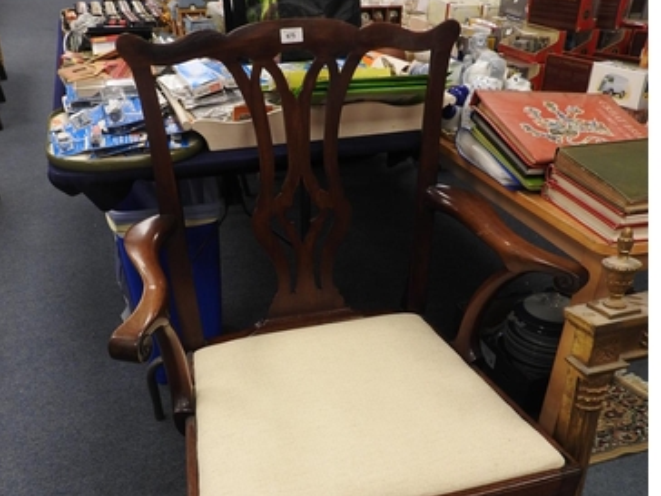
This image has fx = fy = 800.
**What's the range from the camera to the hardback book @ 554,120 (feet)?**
approx. 4.5 ft

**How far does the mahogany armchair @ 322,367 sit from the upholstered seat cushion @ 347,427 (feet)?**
approx. 0.5 ft

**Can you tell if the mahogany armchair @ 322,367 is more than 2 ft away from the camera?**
yes

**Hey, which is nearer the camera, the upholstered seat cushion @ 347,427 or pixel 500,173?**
the upholstered seat cushion @ 347,427

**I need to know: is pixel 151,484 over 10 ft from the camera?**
no

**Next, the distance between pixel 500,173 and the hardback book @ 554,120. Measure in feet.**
approx. 0.4 ft

